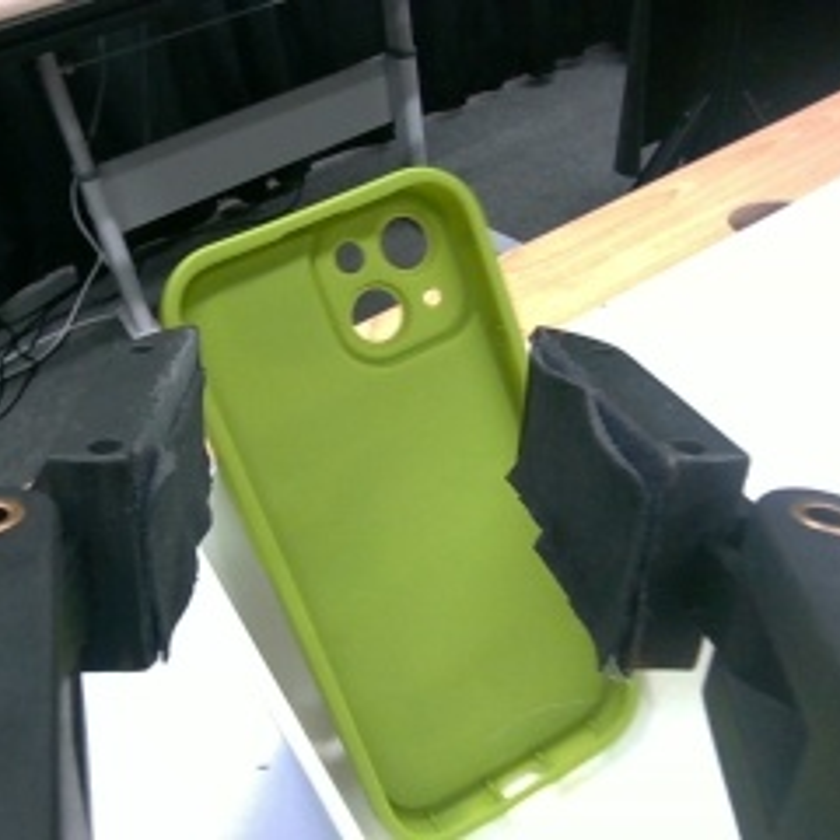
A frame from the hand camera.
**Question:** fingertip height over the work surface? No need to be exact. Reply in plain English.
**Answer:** I'd estimate 14 cm.

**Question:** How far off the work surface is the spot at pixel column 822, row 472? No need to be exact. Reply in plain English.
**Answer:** Its height is 0 cm.

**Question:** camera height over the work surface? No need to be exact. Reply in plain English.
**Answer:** It's 21 cm up.

